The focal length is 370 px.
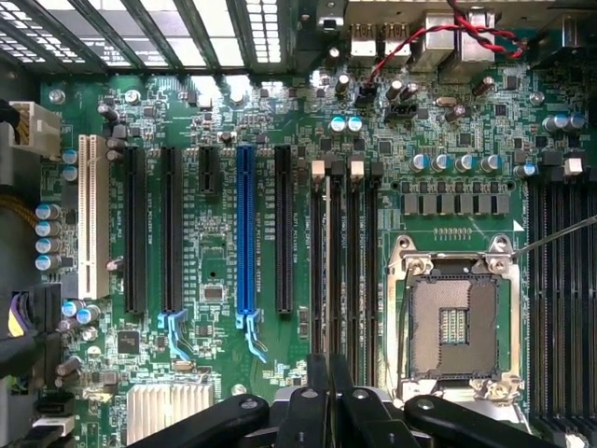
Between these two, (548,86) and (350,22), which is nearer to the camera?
(350,22)

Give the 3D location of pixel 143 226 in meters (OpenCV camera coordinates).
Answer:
(-0.085, -0.001, 0.202)

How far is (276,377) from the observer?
0.674 feet

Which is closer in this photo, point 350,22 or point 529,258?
point 350,22

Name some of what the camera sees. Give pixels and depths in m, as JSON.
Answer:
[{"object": "CPU socket", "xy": [454, 323], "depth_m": 0.207}]

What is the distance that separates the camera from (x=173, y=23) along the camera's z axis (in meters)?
0.159

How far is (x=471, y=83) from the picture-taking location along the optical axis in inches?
8.18

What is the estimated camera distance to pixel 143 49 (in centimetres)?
18.3

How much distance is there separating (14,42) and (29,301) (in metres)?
0.124

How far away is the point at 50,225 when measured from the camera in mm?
196

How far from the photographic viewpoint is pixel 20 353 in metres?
0.144

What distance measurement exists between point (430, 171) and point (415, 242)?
0.041 m

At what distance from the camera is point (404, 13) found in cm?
18.2

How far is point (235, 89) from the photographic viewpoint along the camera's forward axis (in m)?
0.206

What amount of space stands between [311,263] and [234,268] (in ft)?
0.141

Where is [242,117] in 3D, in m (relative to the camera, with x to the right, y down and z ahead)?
(-0.031, -0.063, 0.207)

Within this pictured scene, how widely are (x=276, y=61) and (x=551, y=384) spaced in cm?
23.6
